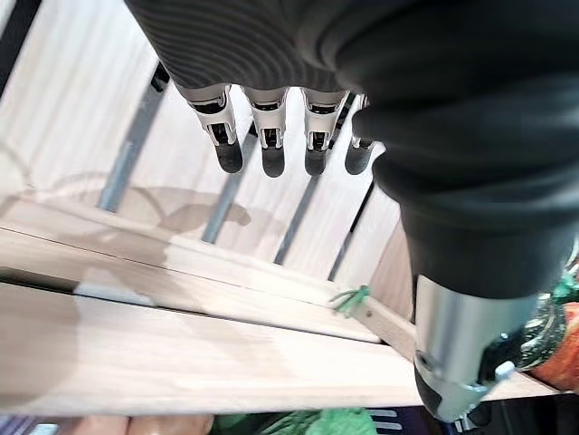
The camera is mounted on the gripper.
What is the depth value of the spot at (103,100)? That's 190 mm.
What is the depth value of the spot at (180,383)? That's 103 mm.
What is the depth value of the spot at (504,198)? That's 47 mm.
What is the depth value of the spot at (9,325)? That's 90 mm.
What is the depth value of the spot at (457,334)? That's 62 mm.
What is the depth value of the spot at (45,281)? That's 119 mm.
From the spot at (504,198), how far is the spot at (180,383)? That's roughly 112 mm.
What's the depth of the spot at (42,357) in this frame? Approximately 87 mm.
